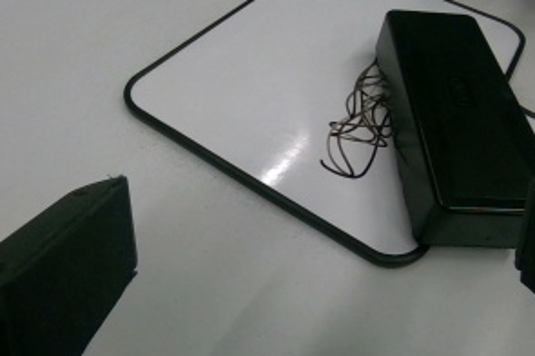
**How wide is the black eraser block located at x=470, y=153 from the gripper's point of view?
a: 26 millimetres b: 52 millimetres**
b

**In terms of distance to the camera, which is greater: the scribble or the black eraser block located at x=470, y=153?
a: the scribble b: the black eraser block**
a

